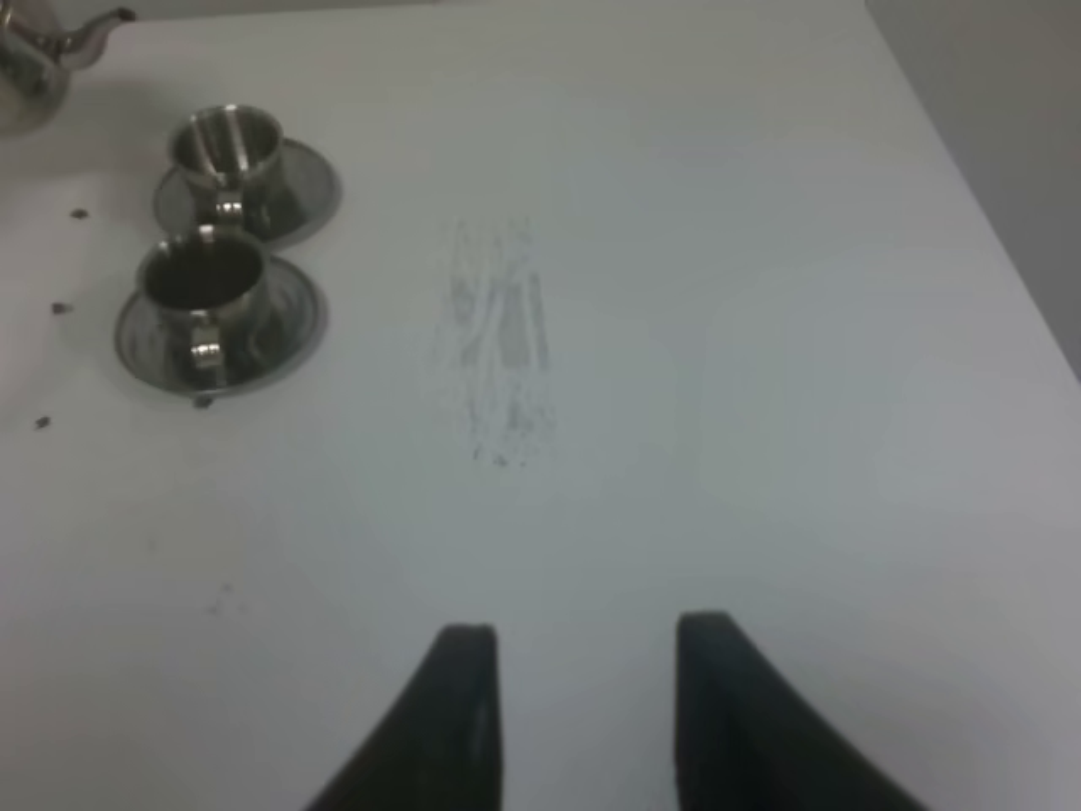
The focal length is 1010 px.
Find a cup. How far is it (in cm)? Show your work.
Position in the image: (205, 274)
Opposite edges: (184, 234), (244, 355)
Apparent size = √((244 − 184)² + (355 − 234)²) = 135 px
True size ≈ 6.3 cm
Distance = focal length × true size ÷ apparent size = 1010 × 6.3 ÷ 135 = 47.1 cm
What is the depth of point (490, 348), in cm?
48.9
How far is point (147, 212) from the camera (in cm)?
54.9
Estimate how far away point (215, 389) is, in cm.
46.0
